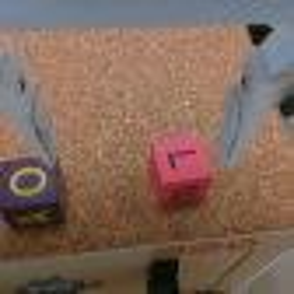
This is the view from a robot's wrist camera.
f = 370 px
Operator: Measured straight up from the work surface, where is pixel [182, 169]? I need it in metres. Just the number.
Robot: 0.034
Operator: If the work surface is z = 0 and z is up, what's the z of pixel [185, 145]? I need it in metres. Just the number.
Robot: 0.035
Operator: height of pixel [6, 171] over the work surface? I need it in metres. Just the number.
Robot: 0.036
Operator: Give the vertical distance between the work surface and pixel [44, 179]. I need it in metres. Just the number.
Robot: 0.036
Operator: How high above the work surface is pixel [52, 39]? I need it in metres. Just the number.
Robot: 0.000
